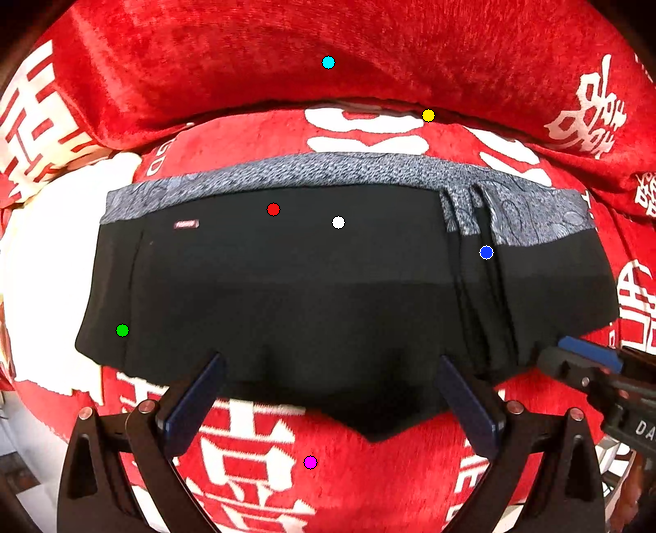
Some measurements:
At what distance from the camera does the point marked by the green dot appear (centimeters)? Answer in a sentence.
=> The point marked by the green dot is at a depth of 15.1 centimeters.
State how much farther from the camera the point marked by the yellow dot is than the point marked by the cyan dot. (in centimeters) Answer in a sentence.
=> The point marked by the yellow dot sits deeper in the scene than the point marked by the cyan dot, by 6.5 centimeters.
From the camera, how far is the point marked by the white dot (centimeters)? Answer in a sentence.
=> From the lens, the point marked by the white dot is about 17.1 centimeters away.
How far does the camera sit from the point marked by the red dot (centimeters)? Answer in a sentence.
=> The z-distance from the camera to the point marked by the red dot is 17.2 centimeters.
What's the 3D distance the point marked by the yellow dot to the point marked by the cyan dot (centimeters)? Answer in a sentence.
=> The vector from the point marked by the yellow dot to the point marked by the cyan dot has a length of 12.9 centimeters.
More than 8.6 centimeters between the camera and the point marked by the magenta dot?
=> yes
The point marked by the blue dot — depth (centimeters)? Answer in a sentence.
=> In camera coordinates, the point marked by the blue dot has a depth of 16.1 centimeters.
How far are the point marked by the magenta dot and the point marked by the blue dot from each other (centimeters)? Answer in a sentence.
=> Measured point to point, the point marked by the magenta dot and the point marked by the blue dot are 20.6 centimeters apart.
